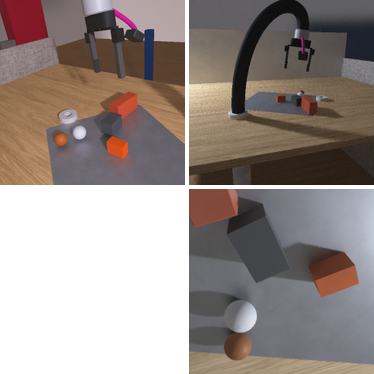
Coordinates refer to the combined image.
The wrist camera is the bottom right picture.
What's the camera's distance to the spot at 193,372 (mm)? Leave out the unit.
390
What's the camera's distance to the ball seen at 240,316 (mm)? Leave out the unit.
290
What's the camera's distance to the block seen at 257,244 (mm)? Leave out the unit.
235
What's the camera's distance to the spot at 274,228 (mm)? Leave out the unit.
275
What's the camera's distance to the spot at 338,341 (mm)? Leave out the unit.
395
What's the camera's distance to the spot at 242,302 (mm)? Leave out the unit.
303
